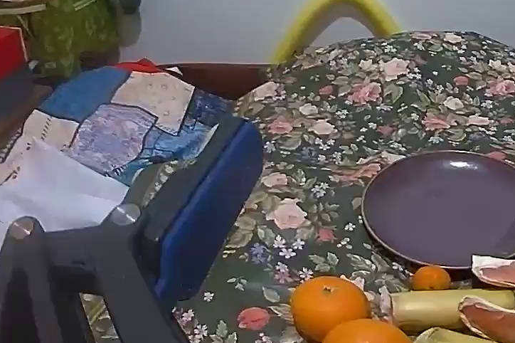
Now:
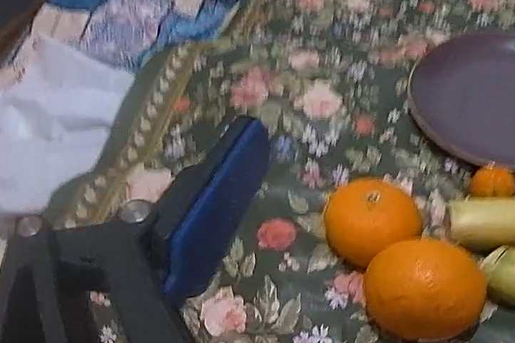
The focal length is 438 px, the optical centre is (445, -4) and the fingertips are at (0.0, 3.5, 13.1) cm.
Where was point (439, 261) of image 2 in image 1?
[377, 334]
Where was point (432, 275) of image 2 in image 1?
out of view
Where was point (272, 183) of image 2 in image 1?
[250, 280]
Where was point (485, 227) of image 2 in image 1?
[422, 313]
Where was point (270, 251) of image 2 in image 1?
[248, 330]
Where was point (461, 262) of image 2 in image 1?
[395, 336]
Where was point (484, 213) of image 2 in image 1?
[421, 302]
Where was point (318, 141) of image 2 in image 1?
[286, 247]
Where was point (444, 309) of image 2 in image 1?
out of view
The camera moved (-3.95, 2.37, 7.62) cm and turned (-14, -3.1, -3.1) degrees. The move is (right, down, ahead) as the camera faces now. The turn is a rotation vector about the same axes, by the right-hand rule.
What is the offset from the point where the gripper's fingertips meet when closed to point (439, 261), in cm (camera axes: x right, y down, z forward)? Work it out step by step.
In image 1: (377, 334)
Lens distortion: too large to triangulate
Depth ≈ 19.4 cm
Right of the camera ≈ -0.3 cm
Down from the camera ≈ 13.5 cm
From the fingertips = (right, down, depth) − fingertips = (-0.3, 13.5, 19.4) − (0.0, 3.5, 13.1) = (-0.3, 10.0, 6.3) cm
If I closed now, would that point be between the fingertips? no
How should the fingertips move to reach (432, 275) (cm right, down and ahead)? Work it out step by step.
In image 1: out of view, so can't triangulate
Depth ≈ 18.6 cm
Right of the camera ≈ -0.7 cm
Down from the camera ≈ 13.9 cm
From the fingertips = (right, down, depth) − fingertips = (-0.7, 13.9, 18.6) − (0.0, 3.5, 13.1) = (-0.7, 10.4, 5.5) cm
If I closed now, would that point be between the fingertips? no
